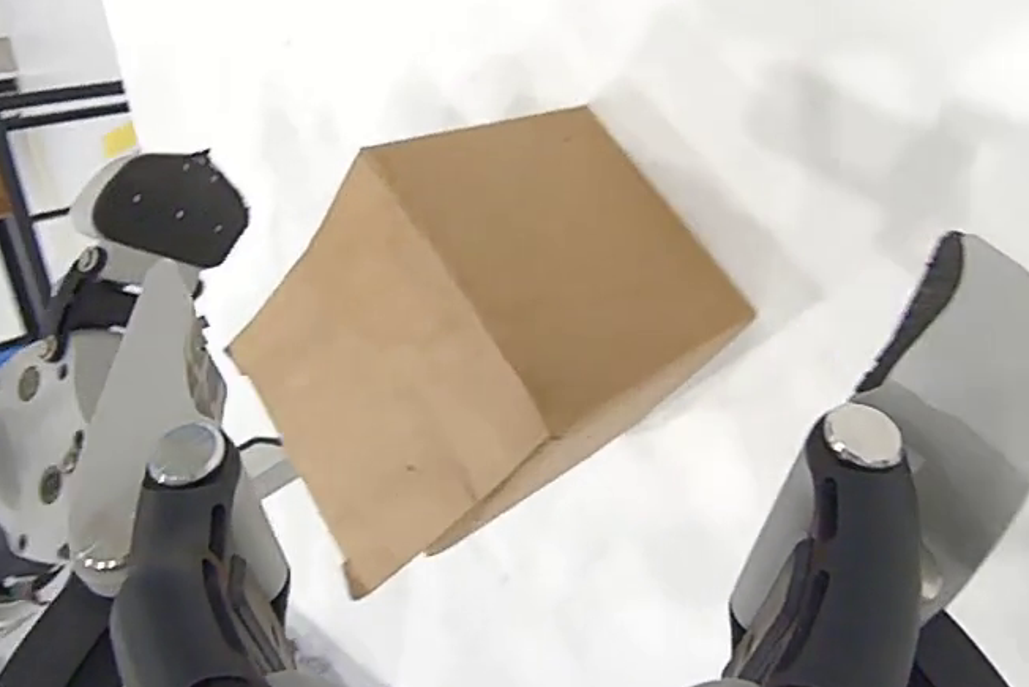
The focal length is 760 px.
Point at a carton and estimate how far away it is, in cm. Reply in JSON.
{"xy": [490, 327], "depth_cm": 15.9}
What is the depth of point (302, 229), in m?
0.408
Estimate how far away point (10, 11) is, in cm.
340.5
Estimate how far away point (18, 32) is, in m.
3.393
